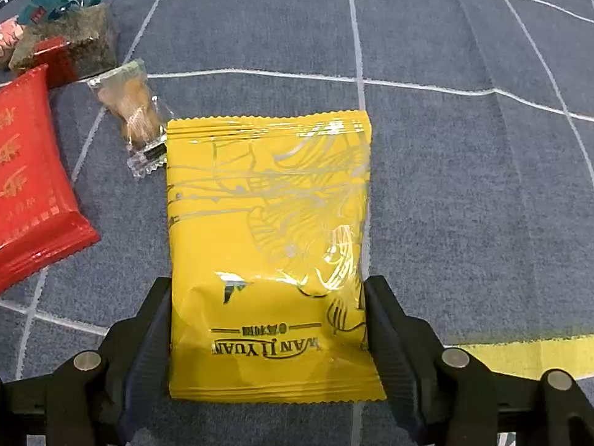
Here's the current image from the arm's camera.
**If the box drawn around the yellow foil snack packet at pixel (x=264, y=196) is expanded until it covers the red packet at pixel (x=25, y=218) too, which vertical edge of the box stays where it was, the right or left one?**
right

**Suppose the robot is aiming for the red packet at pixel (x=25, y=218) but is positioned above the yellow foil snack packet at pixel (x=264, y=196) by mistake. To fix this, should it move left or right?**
left

